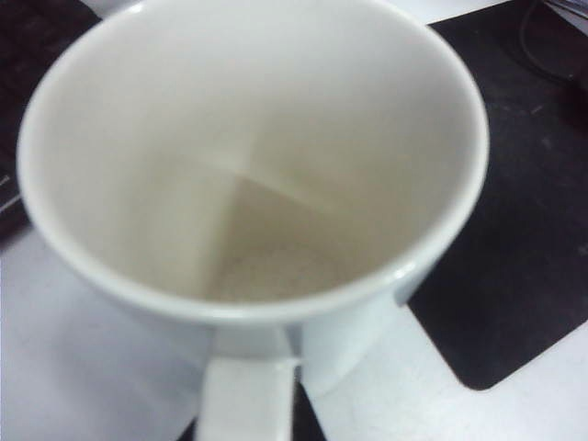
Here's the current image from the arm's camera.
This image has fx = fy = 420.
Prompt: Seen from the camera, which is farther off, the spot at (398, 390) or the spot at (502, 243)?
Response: the spot at (502, 243)

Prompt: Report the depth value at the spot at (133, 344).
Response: 17.2 cm

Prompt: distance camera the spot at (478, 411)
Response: 17.0 cm

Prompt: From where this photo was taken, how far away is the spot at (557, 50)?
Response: 30.0 cm

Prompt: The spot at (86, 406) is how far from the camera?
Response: 15.8 cm

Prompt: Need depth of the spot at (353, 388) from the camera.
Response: 17.0 cm

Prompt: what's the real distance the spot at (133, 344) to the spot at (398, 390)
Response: 11.0 cm

